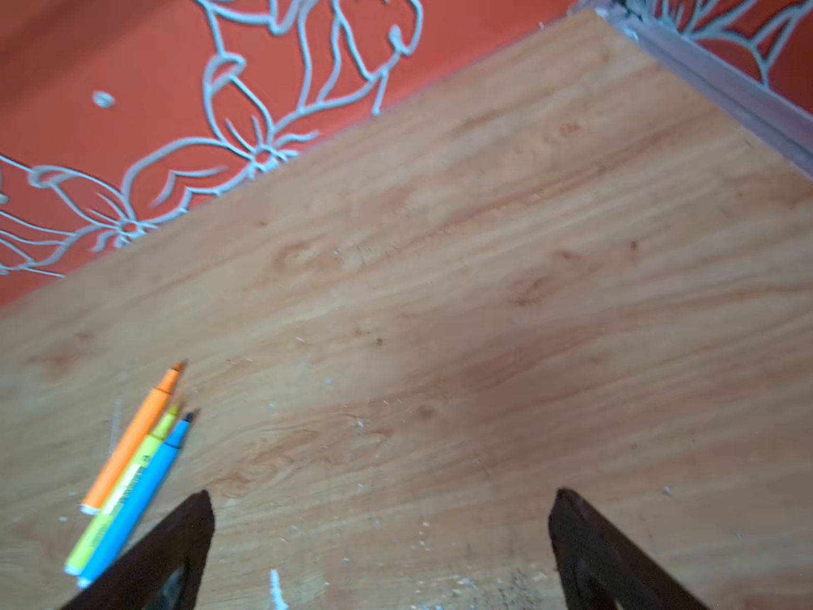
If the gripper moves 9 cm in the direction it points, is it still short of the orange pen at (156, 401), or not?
yes

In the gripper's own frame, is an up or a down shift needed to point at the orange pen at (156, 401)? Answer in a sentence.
To aim directly at the orange pen at (156, 401), the end effector must shift, in its own frame, down.

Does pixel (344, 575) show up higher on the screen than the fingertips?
No.

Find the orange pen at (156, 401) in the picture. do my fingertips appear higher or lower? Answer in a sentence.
The fingertips are lower in the picture.

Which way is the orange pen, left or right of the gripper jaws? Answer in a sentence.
To reach the orange pen, the hand has to go left.

